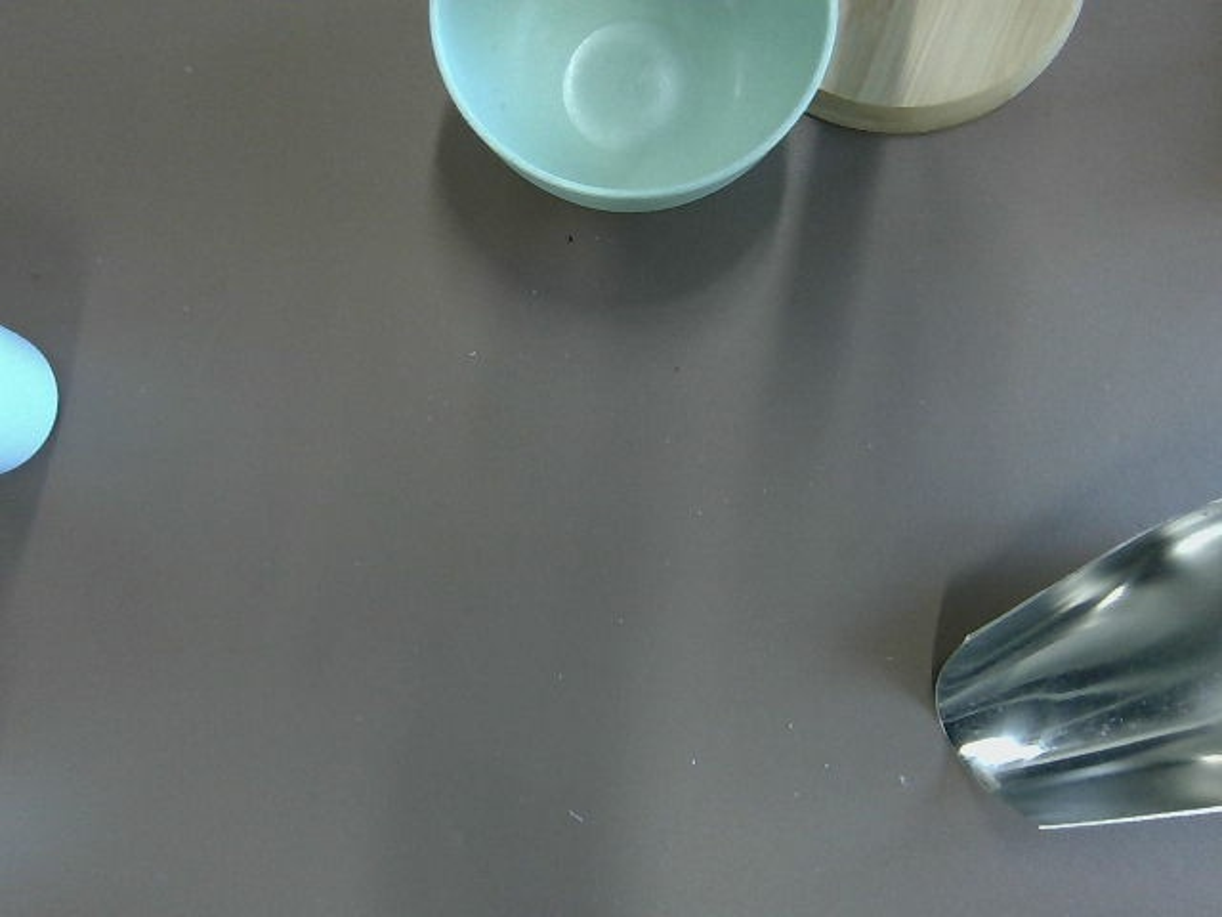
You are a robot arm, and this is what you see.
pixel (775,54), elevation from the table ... 3 cm
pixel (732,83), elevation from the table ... 2 cm
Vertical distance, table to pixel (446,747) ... 0 cm
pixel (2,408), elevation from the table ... 4 cm
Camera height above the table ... 33 cm
